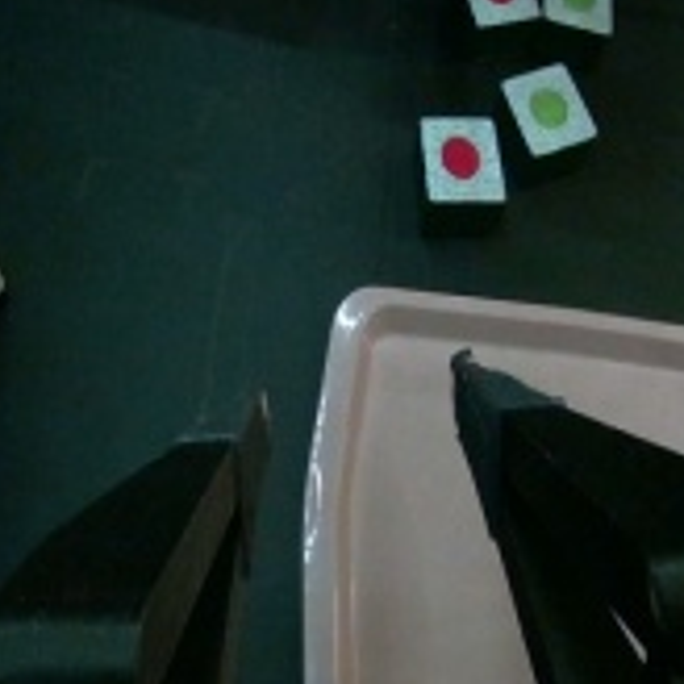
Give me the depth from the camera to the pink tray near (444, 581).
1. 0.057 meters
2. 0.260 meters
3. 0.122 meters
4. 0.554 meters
2
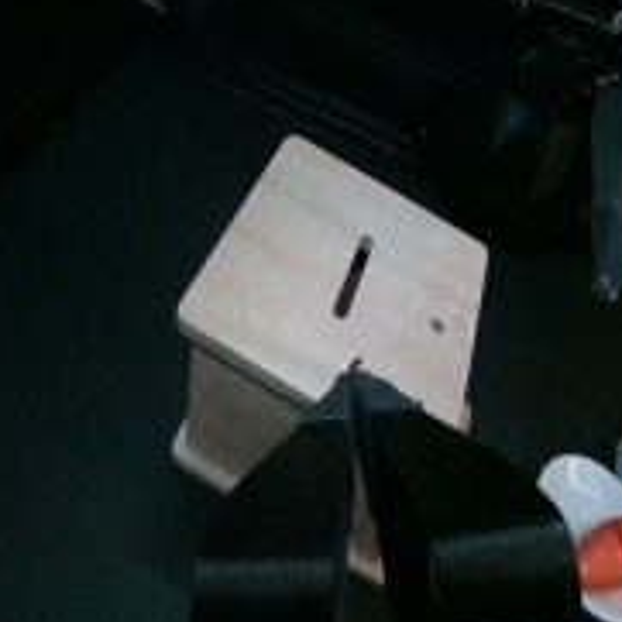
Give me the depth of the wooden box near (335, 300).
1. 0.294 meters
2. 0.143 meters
1
